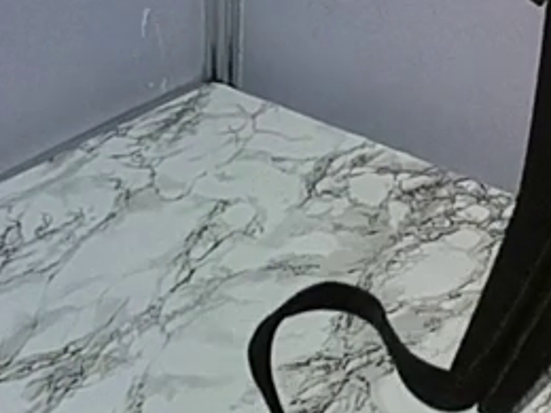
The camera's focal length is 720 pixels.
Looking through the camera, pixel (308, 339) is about 48 centimetres away.
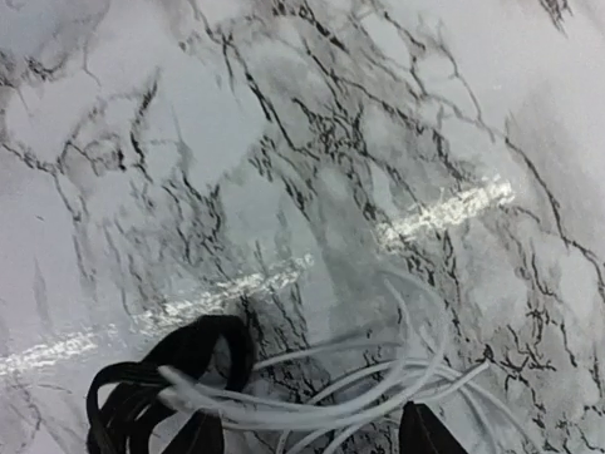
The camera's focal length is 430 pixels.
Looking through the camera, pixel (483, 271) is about 11 centimetres away.
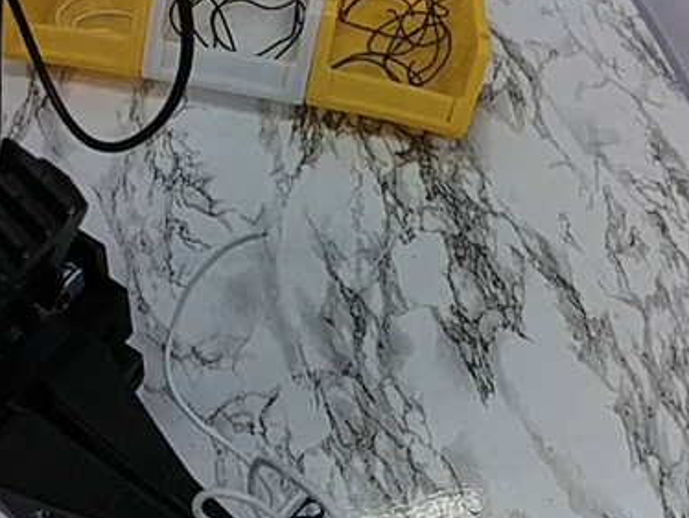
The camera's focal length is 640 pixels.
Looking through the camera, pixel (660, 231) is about 49 centimetres away.
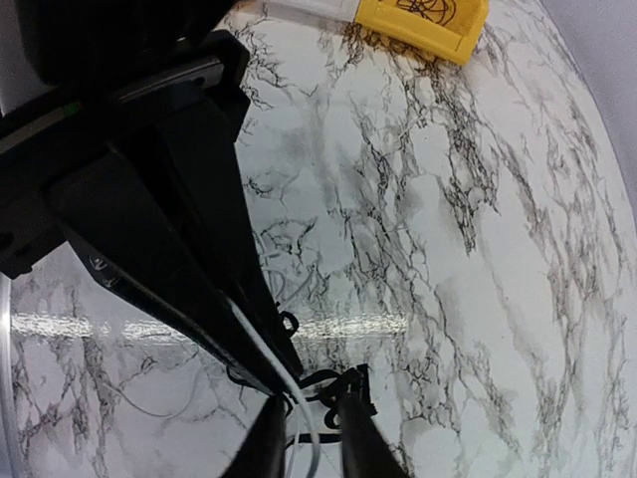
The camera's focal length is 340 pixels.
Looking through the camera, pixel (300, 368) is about 10 centimetres away.
